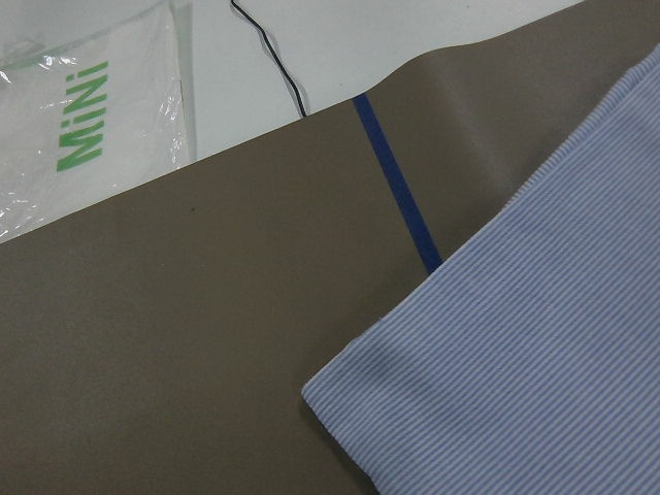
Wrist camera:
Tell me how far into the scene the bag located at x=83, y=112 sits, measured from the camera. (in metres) about 0.560 m
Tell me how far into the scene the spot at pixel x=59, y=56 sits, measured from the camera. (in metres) about 0.621 m
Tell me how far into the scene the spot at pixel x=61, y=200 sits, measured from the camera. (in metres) about 0.509 m
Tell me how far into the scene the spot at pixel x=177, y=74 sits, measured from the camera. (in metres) about 0.545 m
